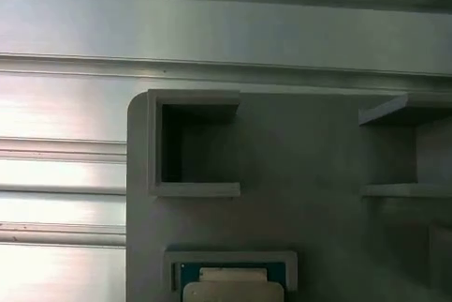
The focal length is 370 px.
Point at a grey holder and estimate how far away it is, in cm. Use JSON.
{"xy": [431, 139], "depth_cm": 15.9}
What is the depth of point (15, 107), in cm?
17.5
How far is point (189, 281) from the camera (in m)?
0.16
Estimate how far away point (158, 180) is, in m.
0.13
